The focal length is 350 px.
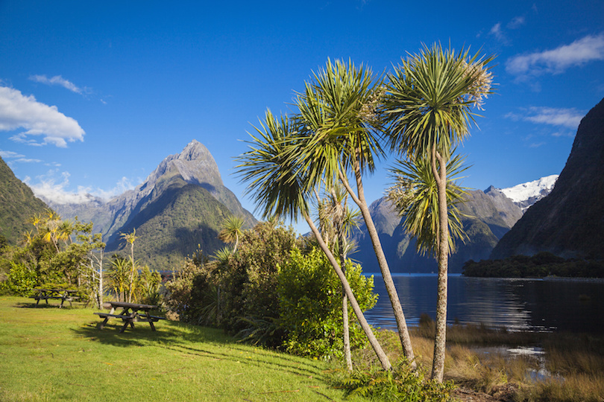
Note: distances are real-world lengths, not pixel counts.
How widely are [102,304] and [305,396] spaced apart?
55.6ft

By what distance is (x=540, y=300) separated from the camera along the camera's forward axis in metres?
42.3

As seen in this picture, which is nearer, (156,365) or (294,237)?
(156,365)

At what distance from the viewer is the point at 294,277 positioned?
10070mm

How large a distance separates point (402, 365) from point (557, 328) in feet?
72.3

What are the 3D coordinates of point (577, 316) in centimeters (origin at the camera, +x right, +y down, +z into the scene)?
(2172, 914, 2752)

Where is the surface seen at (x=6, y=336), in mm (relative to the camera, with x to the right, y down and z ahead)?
(-7466, 3418, 8812)

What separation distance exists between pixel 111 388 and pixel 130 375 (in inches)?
34.7

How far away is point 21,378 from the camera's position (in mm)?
5438

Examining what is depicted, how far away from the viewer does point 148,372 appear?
6562mm

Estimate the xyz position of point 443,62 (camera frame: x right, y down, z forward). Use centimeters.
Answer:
(268, -263, 663)

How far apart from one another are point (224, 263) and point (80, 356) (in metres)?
9.85

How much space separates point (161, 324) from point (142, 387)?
10.3 meters

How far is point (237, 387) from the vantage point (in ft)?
19.5

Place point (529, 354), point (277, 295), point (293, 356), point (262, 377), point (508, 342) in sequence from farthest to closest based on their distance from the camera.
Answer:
1. point (508, 342)
2. point (529, 354)
3. point (277, 295)
4. point (293, 356)
5. point (262, 377)

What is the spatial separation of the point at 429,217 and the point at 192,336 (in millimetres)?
8934

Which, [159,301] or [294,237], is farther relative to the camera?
[159,301]

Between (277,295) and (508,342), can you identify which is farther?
(508,342)

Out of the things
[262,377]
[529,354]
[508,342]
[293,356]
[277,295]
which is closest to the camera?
[262,377]

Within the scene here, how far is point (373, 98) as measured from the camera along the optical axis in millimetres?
7336

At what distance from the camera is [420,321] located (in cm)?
2386

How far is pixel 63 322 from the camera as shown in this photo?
12.0m

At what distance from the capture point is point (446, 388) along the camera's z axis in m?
6.19
